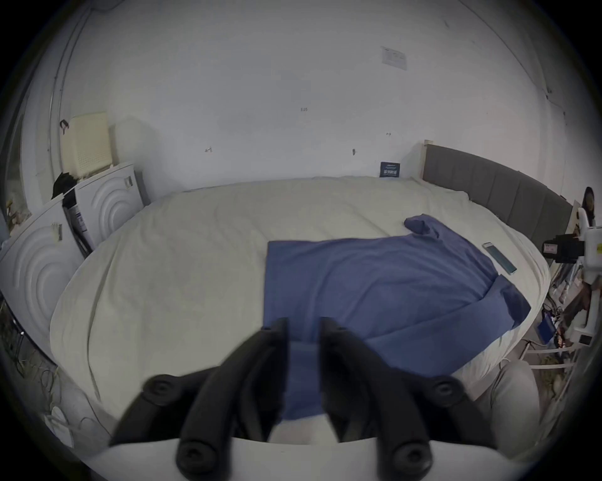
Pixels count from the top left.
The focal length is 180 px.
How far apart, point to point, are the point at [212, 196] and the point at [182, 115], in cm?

~69.4 cm

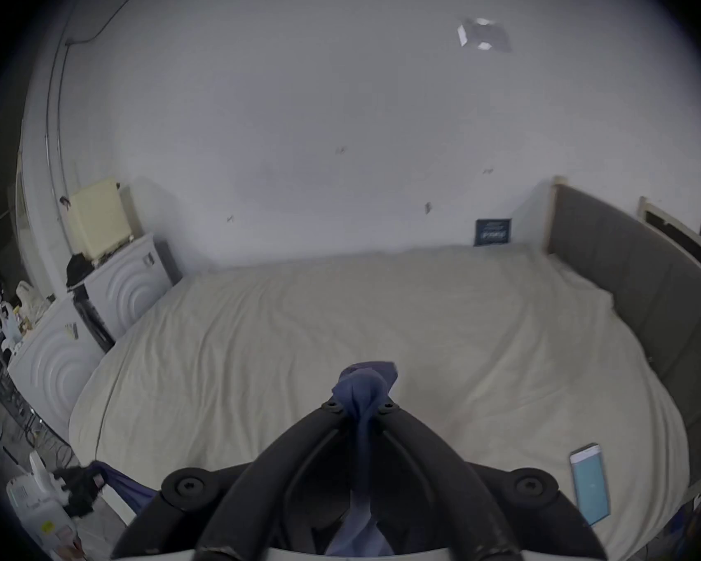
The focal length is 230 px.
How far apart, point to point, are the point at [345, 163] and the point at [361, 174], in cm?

~8.5 cm

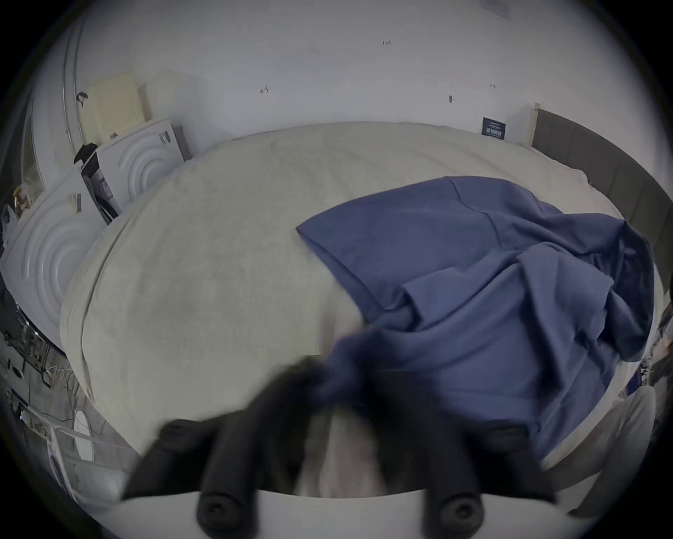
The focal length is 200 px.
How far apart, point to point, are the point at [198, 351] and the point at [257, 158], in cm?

~46.0 cm

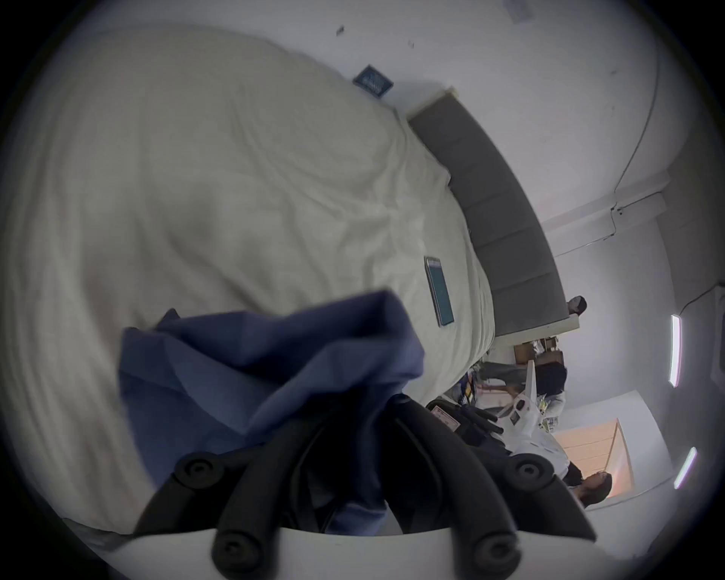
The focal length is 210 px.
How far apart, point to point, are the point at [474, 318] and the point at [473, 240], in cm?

~28.9 cm

